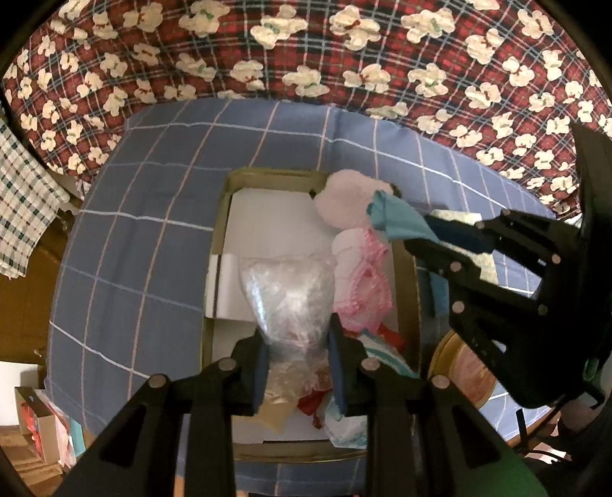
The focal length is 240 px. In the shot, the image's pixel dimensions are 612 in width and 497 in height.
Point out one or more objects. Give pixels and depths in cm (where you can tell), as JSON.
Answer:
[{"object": "crumpled clear plastic bag", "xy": [287, 294]}, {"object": "blue checked sheet", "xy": [134, 229], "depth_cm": 24.8}, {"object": "teal cloth", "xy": [394, 217], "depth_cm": 14.8}, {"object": "fluffy pale pink cloth", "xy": [344, 203], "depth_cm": 23.2}, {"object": "open tin box", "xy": [220, 237], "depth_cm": 23.0}]

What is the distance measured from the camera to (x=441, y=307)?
24.2 centimetres

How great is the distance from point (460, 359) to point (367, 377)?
0.658ft

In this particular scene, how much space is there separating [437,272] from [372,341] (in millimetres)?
79

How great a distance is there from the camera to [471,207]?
32.8cm

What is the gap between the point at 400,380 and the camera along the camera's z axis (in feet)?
0.220

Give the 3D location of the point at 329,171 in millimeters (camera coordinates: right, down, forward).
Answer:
(42, -124, 305)

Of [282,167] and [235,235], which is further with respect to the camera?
[282,167]

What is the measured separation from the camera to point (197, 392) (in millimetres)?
63

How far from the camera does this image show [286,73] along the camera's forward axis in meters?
0.284

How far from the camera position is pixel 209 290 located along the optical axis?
18.5cm

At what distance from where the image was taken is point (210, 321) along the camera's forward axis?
7.96 inches

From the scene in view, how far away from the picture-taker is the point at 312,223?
267 millimetres

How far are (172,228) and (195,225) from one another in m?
0.032

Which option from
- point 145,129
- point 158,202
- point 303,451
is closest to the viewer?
point 303,451

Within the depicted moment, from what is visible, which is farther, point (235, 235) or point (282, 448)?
point (235, 235)

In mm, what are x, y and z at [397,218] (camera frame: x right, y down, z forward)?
(67, -29, 148)

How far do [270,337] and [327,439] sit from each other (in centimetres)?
19.0
